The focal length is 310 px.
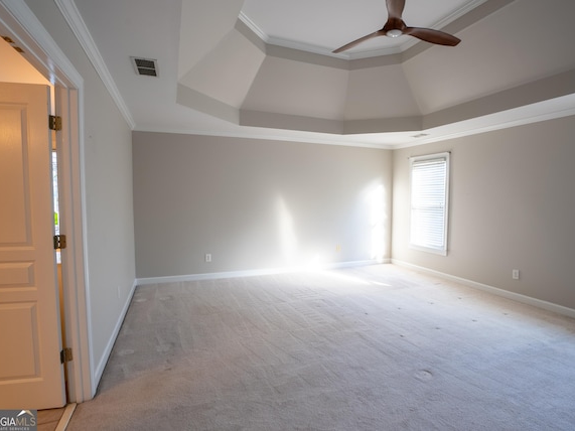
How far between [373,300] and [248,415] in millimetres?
2630

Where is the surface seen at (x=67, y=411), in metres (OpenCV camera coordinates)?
(-1.43, 1.28, 2.05)

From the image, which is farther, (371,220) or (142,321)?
(371,220)

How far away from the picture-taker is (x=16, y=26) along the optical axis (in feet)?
4.36

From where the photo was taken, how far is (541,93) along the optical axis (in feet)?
10.8

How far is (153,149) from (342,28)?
126 inches

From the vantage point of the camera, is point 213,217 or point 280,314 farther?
point 213,217

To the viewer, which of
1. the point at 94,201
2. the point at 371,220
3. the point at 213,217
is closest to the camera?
the point at 94,201

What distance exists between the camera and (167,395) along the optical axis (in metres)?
2.23

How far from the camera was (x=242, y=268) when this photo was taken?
540 centimetres

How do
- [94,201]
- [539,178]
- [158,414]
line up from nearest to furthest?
[158,414] → [94,201] → [539,178]

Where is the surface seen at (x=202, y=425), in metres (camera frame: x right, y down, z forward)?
(-0.52, 1.31, 1.94)

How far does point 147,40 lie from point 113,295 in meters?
2.27

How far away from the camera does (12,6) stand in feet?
4.06

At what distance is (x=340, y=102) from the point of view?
16.1ft

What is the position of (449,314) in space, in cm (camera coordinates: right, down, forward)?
(197, 120, 369)

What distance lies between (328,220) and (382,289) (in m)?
1.76

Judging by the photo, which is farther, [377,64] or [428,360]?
[377,64]

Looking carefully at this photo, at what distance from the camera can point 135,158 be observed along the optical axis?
4772mm

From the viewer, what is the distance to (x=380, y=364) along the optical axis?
103 inches

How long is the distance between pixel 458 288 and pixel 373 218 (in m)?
2.13

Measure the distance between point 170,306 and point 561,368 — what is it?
4.05 meters

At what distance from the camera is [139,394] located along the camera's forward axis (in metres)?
2.25
